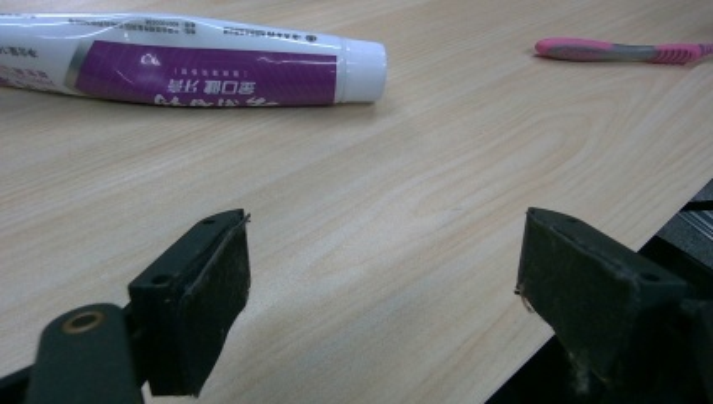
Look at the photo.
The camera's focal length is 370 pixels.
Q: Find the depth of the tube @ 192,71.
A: 155 mm
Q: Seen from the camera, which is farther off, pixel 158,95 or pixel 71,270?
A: pixel 158,95
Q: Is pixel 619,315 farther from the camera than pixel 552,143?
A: no
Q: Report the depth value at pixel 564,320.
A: 79 mm
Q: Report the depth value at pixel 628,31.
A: 266 mm
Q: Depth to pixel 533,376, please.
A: 124 mm
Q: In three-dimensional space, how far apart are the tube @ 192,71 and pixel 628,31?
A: 299 mm
